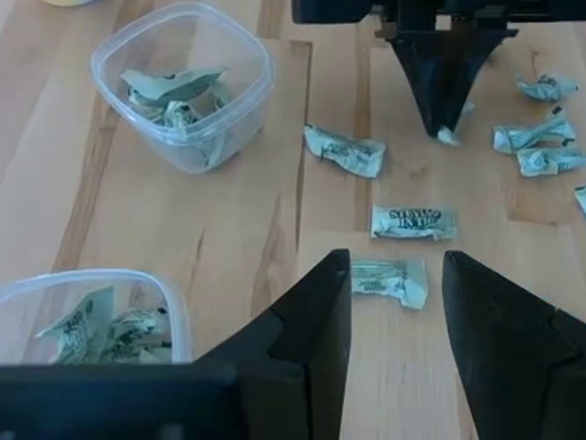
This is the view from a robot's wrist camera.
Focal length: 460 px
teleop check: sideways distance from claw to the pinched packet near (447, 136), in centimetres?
Something like 5.0 centimetres right.
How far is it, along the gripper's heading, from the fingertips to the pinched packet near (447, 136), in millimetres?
The pinched packet near (447, 136): 206 millimetres.
